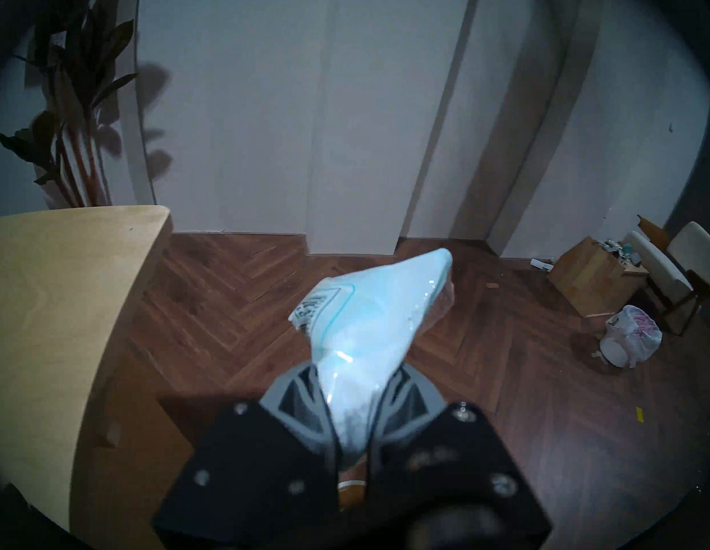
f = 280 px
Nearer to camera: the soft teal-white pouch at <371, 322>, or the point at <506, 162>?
The soft teal-white pouch at <371, 322>.

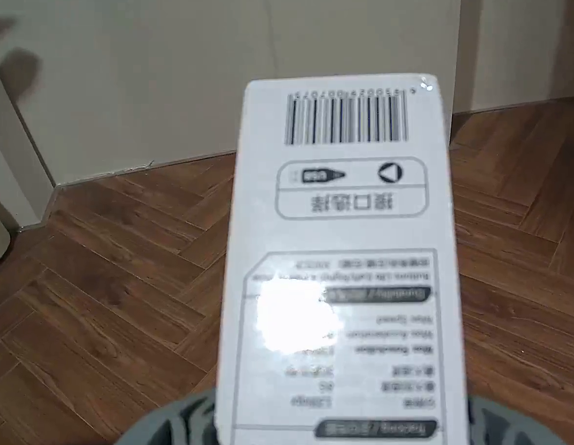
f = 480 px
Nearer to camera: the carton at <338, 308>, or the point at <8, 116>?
The carton at <338, 308>.

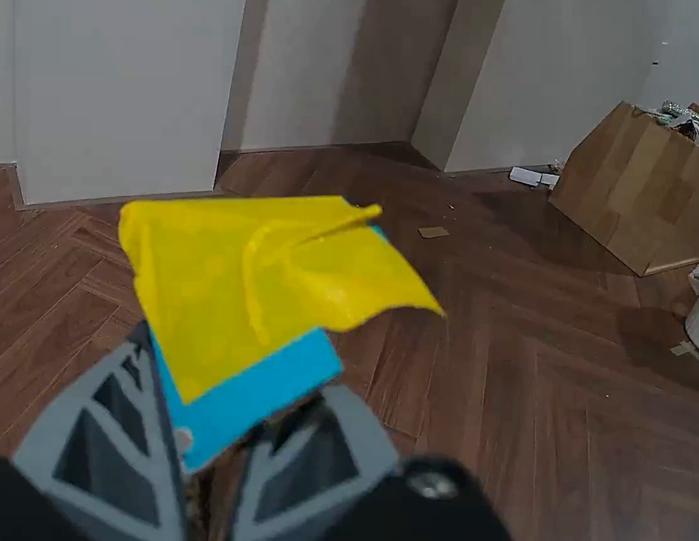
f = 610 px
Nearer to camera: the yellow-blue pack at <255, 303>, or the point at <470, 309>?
The yellow-blue pack at <255, 303>.

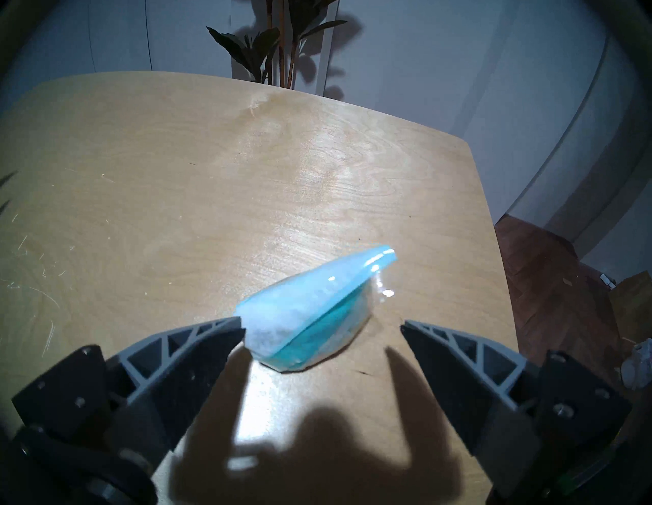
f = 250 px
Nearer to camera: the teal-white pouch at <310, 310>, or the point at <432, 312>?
The teal-white pouch at <310, 310>.

